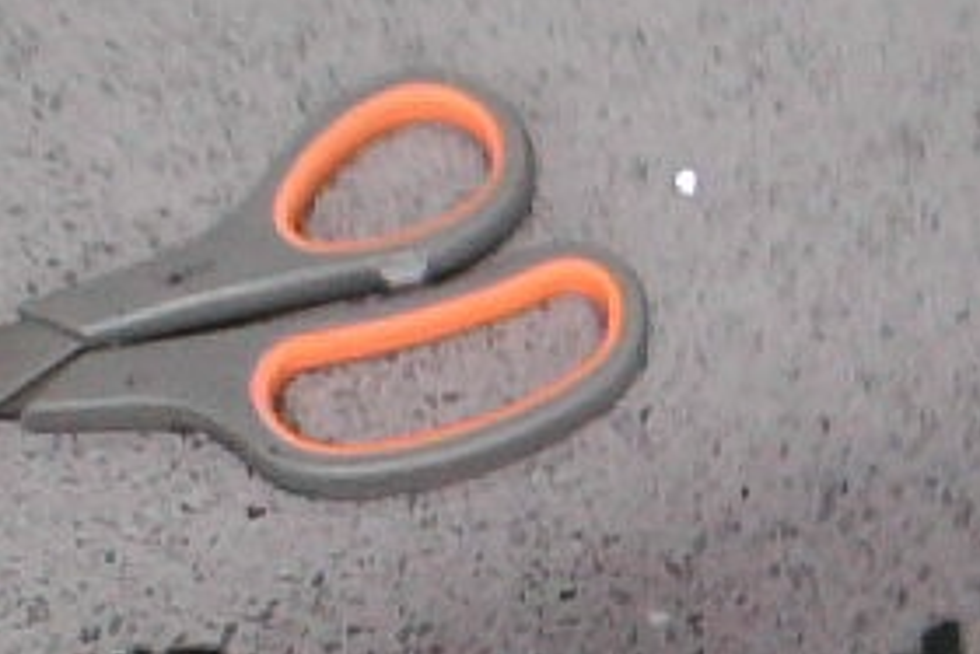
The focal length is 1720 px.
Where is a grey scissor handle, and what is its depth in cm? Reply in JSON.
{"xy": [253, 267], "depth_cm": 29.8}
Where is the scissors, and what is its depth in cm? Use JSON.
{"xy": [190, 337], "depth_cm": 29.5}
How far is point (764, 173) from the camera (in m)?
0.319
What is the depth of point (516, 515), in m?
0.290
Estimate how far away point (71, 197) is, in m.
0.316
